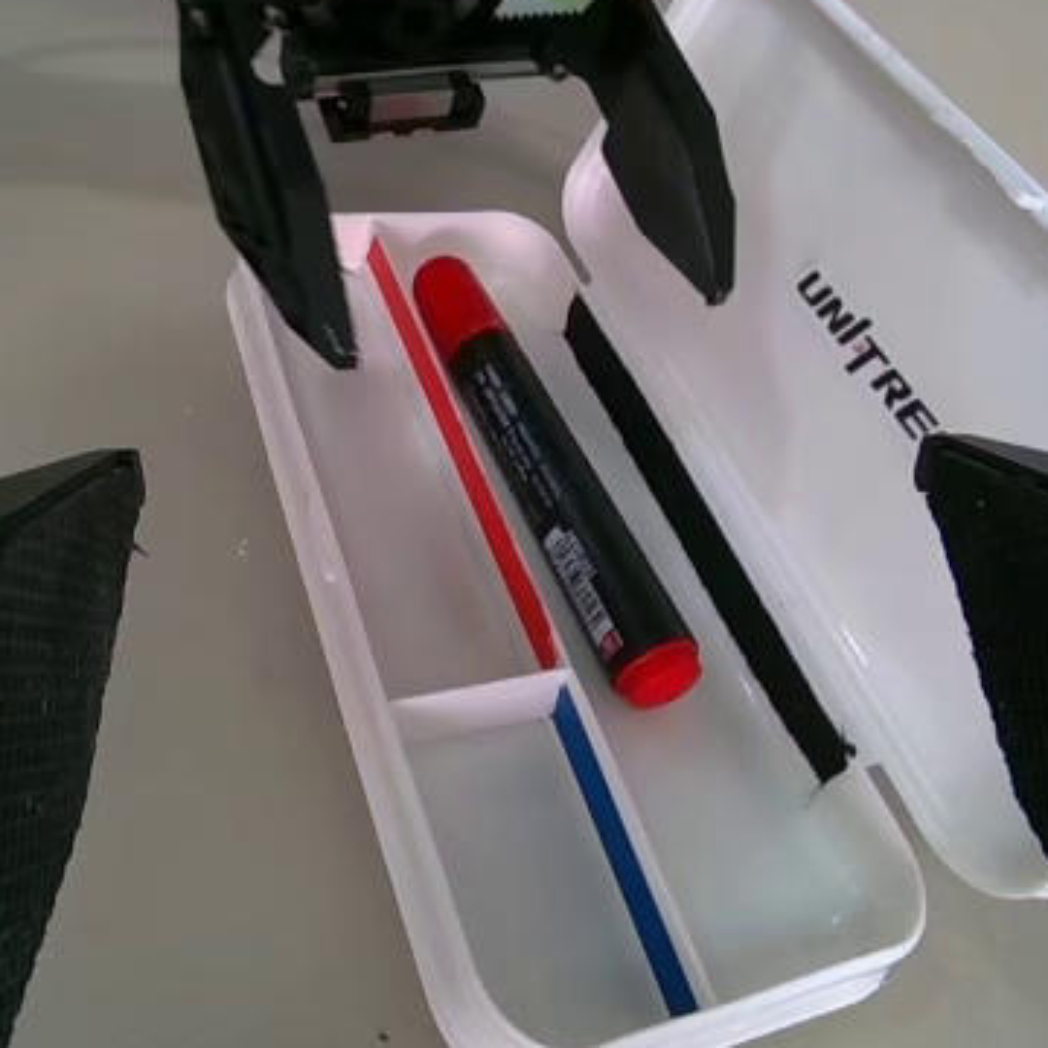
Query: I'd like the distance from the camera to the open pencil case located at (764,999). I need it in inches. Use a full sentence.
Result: The z-distance from the camera to the open pencil case located at (764,999) is 6.9in.
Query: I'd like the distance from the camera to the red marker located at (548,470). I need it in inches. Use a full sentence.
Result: The z-distance from the camera to the red marker located at (548,470) is 9.6in.
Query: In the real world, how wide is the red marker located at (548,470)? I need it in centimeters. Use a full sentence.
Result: To fit around the red marker located at (548,470), the fingers should spread 1.7cm.
